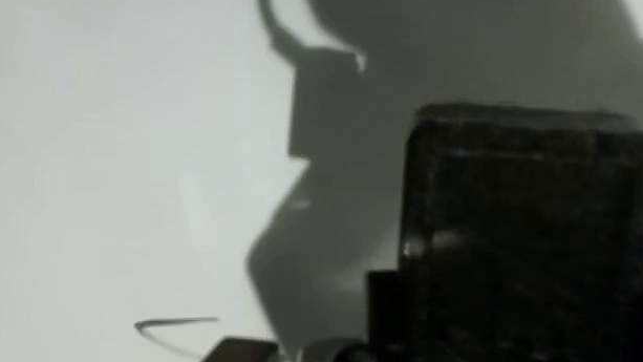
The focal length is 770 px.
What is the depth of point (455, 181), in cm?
15.8
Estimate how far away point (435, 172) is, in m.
0.158
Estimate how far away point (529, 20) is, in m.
0.429
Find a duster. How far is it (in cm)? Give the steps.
Location: (532, 217)
Opposite edges: (398, 271), (632, 307)
Size in the image = √((632 − 398)² + (307 − 271)²) = 237 px
Physical size ≈ 4.9 cm
Distance from the camera = focal length × physical size / size in the image = 770 × 4.9 / 237 = 15.9 cm
